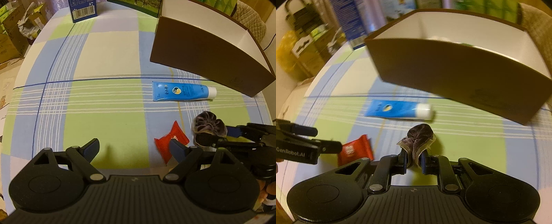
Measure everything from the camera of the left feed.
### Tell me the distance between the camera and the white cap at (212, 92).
9.2 in.

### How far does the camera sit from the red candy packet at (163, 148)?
8.1 in.

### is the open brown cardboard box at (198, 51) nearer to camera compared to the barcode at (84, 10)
Yep.

